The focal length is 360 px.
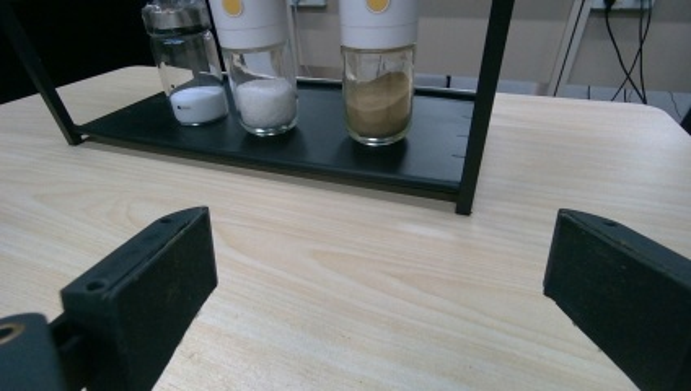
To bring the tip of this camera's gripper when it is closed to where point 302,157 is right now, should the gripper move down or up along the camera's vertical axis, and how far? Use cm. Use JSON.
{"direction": "up", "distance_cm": 3.9}

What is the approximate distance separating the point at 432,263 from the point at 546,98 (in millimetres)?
331

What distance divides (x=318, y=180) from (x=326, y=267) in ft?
0.33

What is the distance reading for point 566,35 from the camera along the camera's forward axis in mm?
1303

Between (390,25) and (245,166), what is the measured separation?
165 mm

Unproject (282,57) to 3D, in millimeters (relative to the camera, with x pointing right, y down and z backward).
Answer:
(-53, -117, -301)

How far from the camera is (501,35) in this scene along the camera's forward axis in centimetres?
17.7

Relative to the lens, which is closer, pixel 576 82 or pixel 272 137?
pixel 272 137

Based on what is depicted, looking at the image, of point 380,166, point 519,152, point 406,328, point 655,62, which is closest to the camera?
point 406,328

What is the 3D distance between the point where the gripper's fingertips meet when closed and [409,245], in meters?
0.12

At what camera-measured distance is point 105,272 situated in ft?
0.19

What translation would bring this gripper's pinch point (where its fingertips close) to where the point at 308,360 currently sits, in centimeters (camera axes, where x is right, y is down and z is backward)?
(-2.5, 6.9, -4.8)

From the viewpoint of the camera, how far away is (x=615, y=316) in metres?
0.07

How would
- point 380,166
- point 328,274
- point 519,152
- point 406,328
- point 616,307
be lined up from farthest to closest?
point 519,152, point 380,166, point 328,274, point 406,328, point 616,307

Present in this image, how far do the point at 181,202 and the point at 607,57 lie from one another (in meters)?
1.59

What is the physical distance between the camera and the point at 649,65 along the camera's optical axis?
49.90 inches

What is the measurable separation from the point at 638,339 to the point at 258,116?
0.995 ft

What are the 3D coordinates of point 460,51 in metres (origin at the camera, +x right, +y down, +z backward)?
(0.481, -0.601, -1.469)

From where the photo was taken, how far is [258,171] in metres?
0.30

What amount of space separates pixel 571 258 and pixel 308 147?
0.26m

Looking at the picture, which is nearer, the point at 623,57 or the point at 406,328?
the point at 406,328

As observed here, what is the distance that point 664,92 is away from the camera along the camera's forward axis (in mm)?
1300

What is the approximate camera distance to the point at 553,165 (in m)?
0.30

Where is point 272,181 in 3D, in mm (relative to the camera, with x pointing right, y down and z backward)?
(-59, -11, -290)

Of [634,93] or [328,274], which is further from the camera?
[634,93]

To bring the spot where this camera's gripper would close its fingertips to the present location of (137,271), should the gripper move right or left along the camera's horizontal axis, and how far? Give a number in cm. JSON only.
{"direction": "left", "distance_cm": 4.3}

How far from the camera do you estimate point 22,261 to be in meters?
0.22
